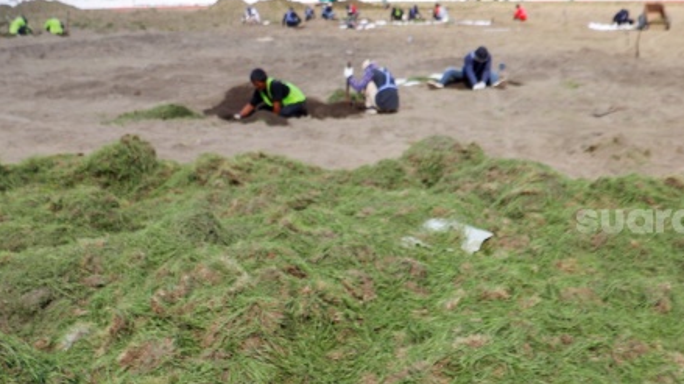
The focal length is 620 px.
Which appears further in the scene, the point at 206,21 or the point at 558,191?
the point at 206,21

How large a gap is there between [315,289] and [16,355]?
6.90 feet

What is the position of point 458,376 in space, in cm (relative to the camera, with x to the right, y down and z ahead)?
(77, 123, 413)

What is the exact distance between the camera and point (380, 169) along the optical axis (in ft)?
27.1

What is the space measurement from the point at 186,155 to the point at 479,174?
5149 millimetres

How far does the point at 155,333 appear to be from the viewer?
14.5ft

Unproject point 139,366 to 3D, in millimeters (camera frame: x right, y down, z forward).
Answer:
(-1386, 1188, 4174)

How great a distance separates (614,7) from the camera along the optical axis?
28.6 meters

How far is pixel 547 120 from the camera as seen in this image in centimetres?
1220

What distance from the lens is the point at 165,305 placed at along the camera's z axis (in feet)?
15.3

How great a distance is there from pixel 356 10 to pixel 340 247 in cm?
2537

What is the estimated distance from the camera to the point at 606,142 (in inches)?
401

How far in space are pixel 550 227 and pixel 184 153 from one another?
6.45 meters

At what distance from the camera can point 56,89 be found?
52.0 feet

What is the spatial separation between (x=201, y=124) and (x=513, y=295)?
8.70 meters

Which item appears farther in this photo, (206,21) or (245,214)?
(206,21)

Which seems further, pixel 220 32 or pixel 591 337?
pixel 220 32

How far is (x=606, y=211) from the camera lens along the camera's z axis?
249 inches

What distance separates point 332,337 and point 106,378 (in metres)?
1.61

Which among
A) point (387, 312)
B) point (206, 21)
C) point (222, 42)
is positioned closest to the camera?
point (387, 312)

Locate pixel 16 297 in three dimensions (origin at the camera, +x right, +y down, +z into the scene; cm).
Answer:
(-274, 88, 513)

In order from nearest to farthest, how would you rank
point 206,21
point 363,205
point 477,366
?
point 477,366, point 363,205, point 206,21

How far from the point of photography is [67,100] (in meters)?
14.8
